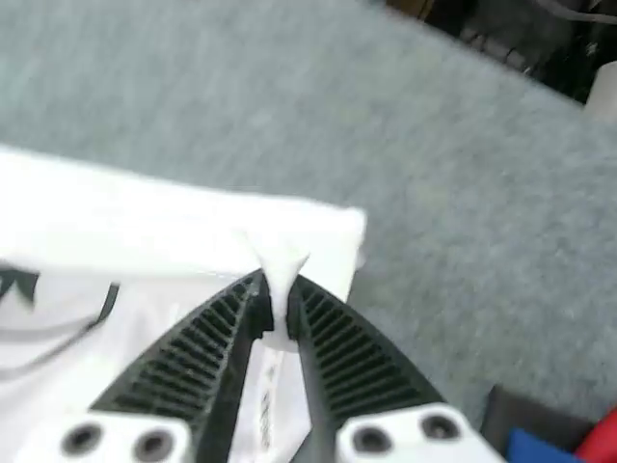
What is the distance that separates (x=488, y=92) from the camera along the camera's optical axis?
280 mm

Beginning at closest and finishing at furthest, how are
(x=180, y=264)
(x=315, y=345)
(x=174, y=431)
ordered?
(x=174, y=431)
(x=315, y=345)
(x=180, y=264)

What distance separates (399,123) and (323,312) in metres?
0.181

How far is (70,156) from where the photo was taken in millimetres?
240

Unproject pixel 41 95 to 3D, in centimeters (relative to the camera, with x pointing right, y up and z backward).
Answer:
(-14.6, 7.3, -24.6)

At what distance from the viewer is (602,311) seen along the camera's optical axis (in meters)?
0.252

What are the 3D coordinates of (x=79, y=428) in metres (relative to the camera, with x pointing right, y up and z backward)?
(-0.038, -0.034, -0.074)

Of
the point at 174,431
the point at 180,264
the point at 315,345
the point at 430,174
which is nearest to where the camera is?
the point at 174,431

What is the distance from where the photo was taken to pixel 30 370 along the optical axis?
0.212m

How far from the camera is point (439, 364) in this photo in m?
0.234

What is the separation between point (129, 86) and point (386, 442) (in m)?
0.242

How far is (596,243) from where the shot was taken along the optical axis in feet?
0.860

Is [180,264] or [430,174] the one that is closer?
[180,264]

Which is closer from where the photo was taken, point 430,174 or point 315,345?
point 315,345

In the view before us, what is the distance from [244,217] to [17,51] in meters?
0.163

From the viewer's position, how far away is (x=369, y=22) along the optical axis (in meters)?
0.283

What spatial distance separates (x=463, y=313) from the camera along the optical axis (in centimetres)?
24.3

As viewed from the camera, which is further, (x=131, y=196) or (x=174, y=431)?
(x=131, y=196)

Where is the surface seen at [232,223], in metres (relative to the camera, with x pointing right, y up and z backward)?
(-0.038, 0.001, -0.238)

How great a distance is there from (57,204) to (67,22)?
0.114 metres

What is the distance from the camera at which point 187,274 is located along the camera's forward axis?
0.227m

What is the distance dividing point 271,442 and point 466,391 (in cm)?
10.5

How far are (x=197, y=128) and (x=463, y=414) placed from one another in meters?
0.212
